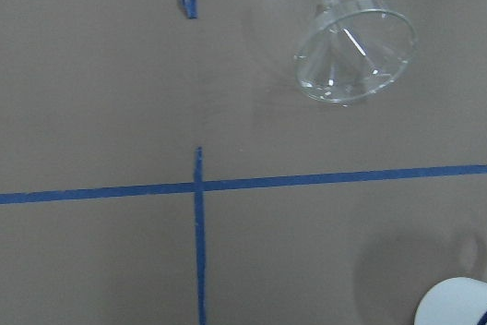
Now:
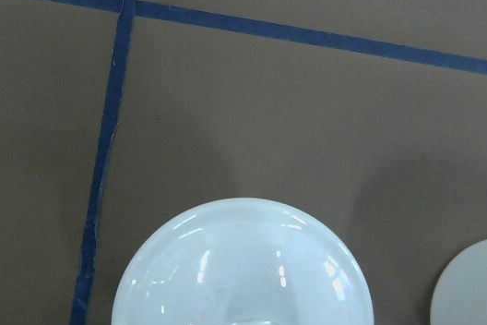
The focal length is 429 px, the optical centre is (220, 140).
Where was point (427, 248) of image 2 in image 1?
[407, 296]
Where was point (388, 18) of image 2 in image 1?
[356, 157]
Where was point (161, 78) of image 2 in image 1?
[226, 226]
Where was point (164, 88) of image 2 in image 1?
[229, 231]
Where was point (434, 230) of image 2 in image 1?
[410, 283]
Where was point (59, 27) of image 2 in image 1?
[160, 208]
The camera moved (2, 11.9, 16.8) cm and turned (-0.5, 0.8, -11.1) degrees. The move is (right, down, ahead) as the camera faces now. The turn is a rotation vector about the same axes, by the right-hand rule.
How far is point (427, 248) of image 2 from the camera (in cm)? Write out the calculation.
Same point in image 1: (407, 296)
Lens distortion: small
With the camera's turn undone = (407, 296) rotated by (0.5, -0.8, 11.1) degrees = (367, 323)
Shift in y = 323 − 248 = 75 px
Pixels from centre = 323 − 140 = 183 px
Depth = (focal length × move down − pixels from centre × move ahead) / shift = (429 × 11.9 − 183 × 16.8) / 75 = (5105.1 − 3074.4) / 75 = 2030.7 / 75 = 27.1 cm
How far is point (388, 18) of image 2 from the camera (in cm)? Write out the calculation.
Same point in image 1: (356, 157)
Lens distortion: small
With the camera's turn undone = (356, 157) rotated by (0.5, -0.8, 11.1) degrees = (344, 178)
Shift in y = 178 − 18 = 160 px
Pixels from centre = 178 − 140 = 38 px
Depth = (focal length × move down − pixels from centre × move ahead) / shift = (429 × 11.9 − 38 × 16.8) / 160 = (5105.1 − 638.4) / 160 = 4466.7 / 160 = 27.9 cm
